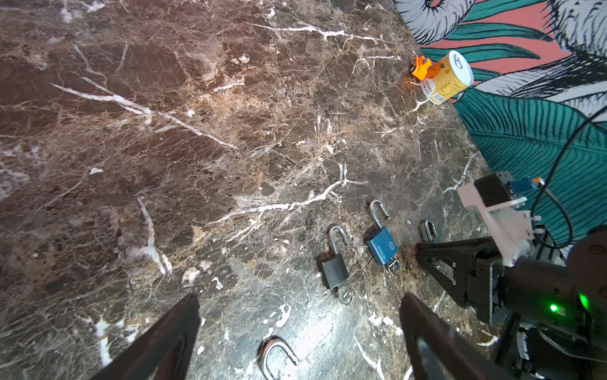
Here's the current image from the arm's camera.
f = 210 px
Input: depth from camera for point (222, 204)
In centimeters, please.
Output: 22.8 centimeters.
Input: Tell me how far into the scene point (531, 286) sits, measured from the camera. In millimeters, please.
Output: 208 millimeters.
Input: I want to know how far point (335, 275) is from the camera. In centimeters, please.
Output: 24.5 centimeters.
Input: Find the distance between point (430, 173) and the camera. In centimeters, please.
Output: 39.3 centimeters.
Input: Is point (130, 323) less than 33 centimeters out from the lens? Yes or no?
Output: Yes.
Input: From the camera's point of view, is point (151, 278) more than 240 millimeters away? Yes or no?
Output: No.
